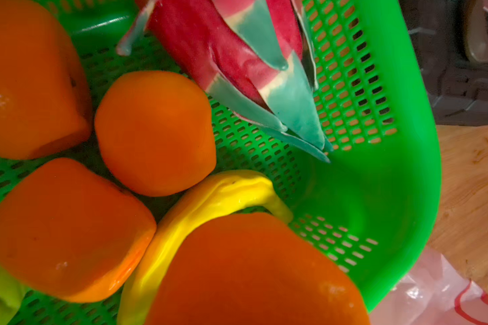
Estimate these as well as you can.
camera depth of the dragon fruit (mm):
119
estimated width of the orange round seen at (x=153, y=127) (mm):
63
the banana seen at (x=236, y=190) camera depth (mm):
165
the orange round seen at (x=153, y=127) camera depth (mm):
126
